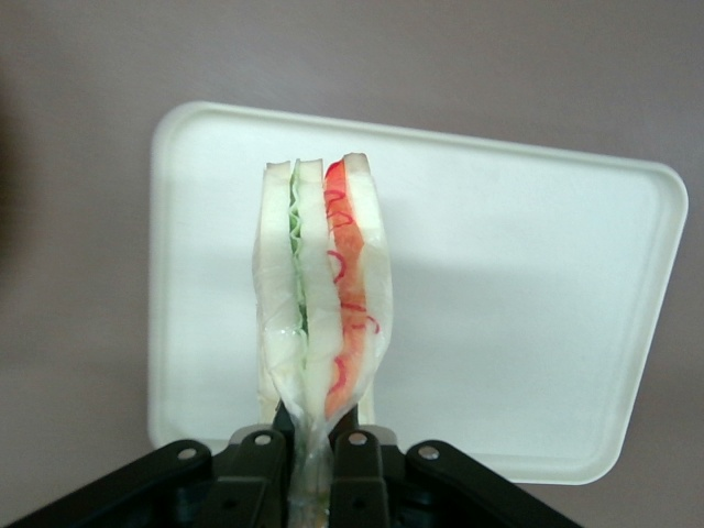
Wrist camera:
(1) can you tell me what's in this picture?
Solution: a black gripper is holding a sandwich in clear wrapping over a white tray on a grayish surface.
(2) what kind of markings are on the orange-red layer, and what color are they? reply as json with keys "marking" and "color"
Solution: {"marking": "curvy squiggles", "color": "red"}
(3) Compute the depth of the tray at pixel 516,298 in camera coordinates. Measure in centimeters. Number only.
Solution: 34
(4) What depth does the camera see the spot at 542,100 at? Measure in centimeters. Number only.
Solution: 31
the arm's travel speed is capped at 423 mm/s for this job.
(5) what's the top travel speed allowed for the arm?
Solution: the arm's travel speed is capped at 423 mm/s.
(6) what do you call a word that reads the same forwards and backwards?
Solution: a palindrome
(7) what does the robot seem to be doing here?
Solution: it seems to be picking up or placing a wrapped sandwich over a tray.
